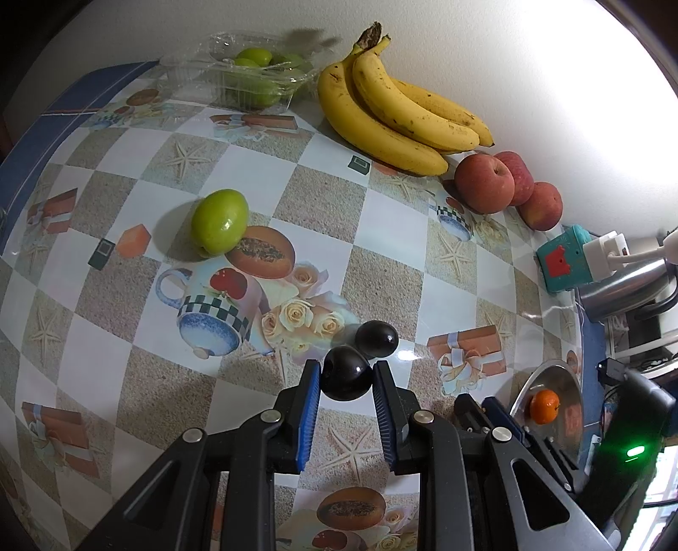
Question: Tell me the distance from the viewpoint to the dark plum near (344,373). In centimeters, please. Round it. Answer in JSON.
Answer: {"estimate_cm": 11}

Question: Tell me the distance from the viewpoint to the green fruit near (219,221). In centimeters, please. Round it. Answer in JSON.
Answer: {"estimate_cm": 14}

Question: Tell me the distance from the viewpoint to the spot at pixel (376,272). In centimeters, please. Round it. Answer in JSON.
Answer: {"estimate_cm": 20}

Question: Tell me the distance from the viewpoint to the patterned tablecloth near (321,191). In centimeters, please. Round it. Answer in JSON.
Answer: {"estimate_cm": 21}

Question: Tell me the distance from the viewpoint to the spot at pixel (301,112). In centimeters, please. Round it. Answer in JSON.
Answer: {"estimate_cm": 24}

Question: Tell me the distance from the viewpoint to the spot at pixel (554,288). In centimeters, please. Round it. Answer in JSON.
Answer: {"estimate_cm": 28}

